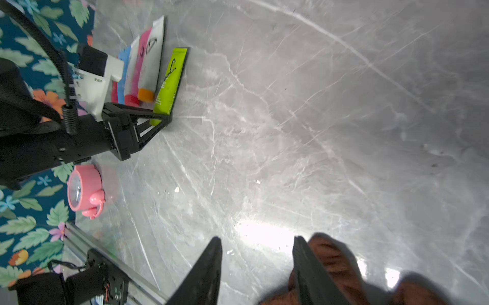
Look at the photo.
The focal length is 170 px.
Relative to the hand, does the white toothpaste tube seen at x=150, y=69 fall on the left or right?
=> left
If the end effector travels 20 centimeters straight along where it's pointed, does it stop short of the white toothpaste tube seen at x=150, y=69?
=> yes
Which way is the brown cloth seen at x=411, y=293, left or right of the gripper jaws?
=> right
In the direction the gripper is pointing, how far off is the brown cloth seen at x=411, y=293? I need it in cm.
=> 2.3 centimeters
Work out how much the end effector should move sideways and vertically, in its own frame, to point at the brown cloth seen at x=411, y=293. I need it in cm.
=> right: 14.7 centimeters, down: 9.4 centimeters
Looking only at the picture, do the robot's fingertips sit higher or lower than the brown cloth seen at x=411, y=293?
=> higher
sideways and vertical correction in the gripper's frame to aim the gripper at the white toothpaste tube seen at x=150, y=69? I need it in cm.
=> left: 21.5 centimeters, up: 6.8 centimeters
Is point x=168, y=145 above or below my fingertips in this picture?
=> above
